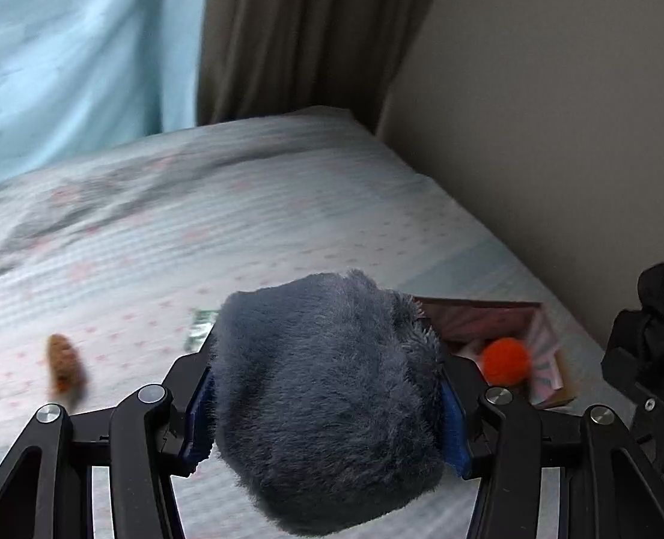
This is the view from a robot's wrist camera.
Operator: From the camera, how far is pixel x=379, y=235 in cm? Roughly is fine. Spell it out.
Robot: sixty-seven centimetres
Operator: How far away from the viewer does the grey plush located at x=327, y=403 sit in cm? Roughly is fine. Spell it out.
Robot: eight centimetres
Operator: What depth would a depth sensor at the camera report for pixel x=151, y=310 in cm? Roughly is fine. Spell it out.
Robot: forty-eight centimetres
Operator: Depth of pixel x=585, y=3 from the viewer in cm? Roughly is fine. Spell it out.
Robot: forty-six centimetres
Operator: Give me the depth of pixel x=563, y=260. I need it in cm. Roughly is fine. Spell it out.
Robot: seventy-four centimetres
